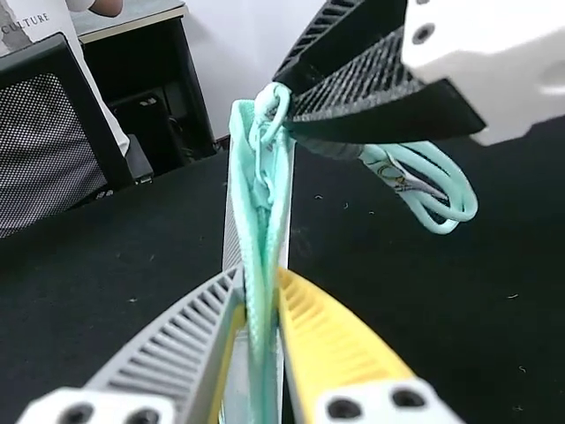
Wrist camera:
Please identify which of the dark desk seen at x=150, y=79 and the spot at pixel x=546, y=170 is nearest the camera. The spot at pixel x=546, y=170.
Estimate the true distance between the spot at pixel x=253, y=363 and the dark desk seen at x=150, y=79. 153.8 cm.
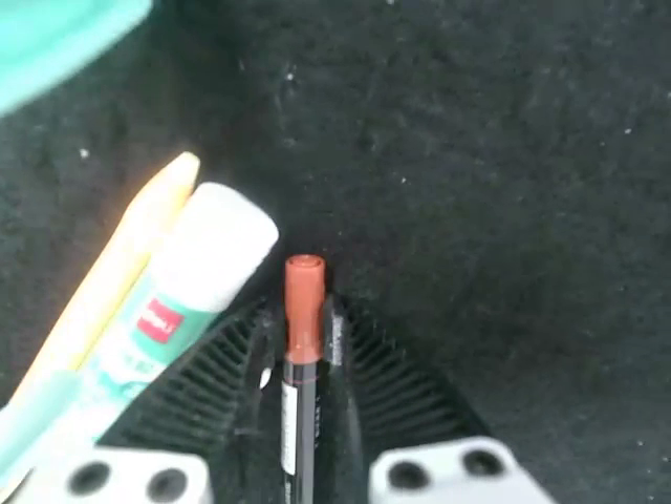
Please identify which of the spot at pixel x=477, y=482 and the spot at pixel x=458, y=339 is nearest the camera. The spot at pixel x=477, y=482.
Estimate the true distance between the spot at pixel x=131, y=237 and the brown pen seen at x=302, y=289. 4.1 cm.
